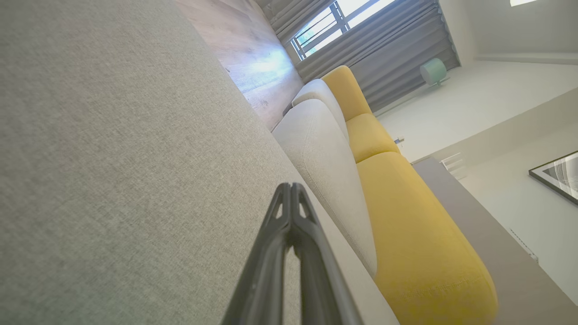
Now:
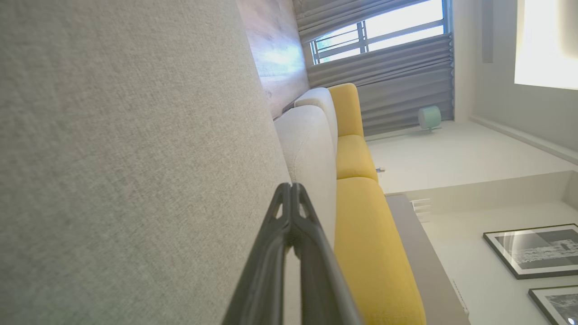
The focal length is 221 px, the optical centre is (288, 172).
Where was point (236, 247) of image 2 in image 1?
[248, 252]
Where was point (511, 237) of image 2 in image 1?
[562, 165]
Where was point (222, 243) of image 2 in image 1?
[231, 252]
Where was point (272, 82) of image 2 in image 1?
[264, 91]
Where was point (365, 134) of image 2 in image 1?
[374, 110]
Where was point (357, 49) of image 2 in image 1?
[338, 31]
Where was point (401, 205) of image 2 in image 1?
[431, 169]
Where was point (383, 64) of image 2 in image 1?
[368, 35]
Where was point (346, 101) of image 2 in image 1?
[343, 84]
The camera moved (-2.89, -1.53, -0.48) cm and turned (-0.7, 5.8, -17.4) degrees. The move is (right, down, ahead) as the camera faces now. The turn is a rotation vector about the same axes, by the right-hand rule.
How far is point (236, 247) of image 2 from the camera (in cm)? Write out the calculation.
Same point in image 1: (248, 252)
Lens distortion: small
Corrected for the turn = (248, 252) rotated by (0.7, -5.8, 17.4) degrees = (202, 232)
Parallax in x = 202 - 236 = -34 px
Pixels from centre = 202 - 288 = -86 px
Depth = (focal length · move right - pixels from centre · move ahead) / parallax = (221 · (-2.89) - (-86) · (-0.48)) / (-34) = (-638.69 - 41.28) / (-34) = -679.97 / (-34) = 20.0 cm
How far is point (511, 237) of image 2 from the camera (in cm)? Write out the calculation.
Same point in image 1: (562, 165)
Lens distortion: too large to triangulate
Estimated depth ≈ 148.8 cm
